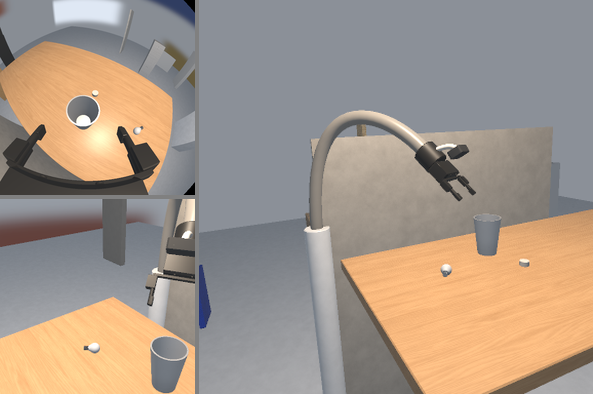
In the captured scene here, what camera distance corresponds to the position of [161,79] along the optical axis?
2.03 metres

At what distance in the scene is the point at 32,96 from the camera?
0.27 metres

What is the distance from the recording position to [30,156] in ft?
1.33

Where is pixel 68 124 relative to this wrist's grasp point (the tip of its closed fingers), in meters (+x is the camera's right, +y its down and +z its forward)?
(-0.068, 0.042, 0.145)

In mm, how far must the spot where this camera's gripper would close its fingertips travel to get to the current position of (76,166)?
177

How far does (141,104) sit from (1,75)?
0.86 metres

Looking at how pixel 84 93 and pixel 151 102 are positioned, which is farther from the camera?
pixel 151 102

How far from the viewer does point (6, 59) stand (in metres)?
1.04

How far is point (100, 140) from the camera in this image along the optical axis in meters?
0.23

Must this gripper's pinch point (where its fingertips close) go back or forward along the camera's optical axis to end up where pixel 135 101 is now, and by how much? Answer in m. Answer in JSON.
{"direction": "forward", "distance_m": 0.228}

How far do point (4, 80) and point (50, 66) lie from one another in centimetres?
34.0

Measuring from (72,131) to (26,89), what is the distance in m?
0.28

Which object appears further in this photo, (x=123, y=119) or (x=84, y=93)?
(x=84, y=93)

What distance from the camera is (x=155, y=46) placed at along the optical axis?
1201 millimetres

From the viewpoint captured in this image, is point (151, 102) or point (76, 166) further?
point (151, 102)

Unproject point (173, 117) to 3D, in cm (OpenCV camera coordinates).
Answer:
(175.9, 44.0, 140.4)

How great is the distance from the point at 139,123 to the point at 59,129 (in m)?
0.27

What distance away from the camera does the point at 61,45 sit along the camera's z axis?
0.51 metres

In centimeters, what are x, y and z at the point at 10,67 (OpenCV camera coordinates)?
(-60.8, -21.9, 35.0)

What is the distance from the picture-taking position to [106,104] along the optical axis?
0.30 m

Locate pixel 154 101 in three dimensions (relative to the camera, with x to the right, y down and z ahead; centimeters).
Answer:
(27.6, 2.0, 34.5)

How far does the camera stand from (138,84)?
385 mm

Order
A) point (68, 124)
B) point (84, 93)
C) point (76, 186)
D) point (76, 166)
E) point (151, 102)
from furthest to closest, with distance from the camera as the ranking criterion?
point (151, 102) → point (84, 93) → point (68, 124) → point (76, 166) → point (76, 186)

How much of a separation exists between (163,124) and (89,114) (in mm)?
327

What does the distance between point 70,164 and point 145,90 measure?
0.42 metres

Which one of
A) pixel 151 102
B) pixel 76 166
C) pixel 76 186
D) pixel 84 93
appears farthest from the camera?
pixel 151 102

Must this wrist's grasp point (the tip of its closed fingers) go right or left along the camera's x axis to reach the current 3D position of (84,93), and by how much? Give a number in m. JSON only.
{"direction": "left", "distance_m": 0.026}
